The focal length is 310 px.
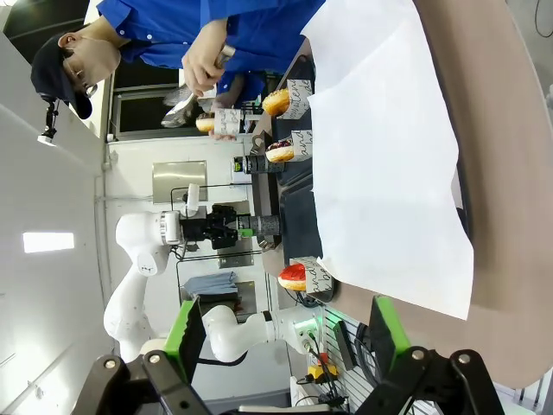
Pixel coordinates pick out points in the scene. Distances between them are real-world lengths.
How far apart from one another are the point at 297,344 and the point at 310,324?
0.273 feet

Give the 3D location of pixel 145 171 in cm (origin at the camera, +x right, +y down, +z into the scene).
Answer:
(-137.2, -49.7, 322.0)

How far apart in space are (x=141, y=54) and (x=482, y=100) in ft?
2.420

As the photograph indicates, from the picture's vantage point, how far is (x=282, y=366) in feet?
9.756

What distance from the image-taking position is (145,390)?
9.1 centimetres

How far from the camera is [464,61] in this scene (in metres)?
0.237

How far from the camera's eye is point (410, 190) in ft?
1.072

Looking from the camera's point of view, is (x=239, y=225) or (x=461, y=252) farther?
(x=239, y=225)

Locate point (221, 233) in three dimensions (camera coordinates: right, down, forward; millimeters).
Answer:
(-119, 39, 737)

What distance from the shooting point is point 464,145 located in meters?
0.261

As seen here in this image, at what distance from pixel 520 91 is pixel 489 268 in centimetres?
16.2

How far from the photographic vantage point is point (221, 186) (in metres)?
3.386

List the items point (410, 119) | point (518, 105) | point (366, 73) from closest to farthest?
point (518, 105)
point (410, 119)
point (366, 73)

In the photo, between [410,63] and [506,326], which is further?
[410,63]

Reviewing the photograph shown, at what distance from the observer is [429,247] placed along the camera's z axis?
11.85 inches

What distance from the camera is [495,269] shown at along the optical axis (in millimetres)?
237

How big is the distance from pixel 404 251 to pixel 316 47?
15.65 inches

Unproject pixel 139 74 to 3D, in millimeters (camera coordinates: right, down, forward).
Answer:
(-1675, -1804, 3477)

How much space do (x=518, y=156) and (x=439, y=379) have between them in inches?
8.60

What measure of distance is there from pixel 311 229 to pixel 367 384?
0.446 m

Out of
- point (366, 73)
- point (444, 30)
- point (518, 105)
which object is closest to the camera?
point (518, 105)

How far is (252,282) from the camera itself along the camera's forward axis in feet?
11.583

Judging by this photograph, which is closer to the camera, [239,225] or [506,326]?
[506,326]
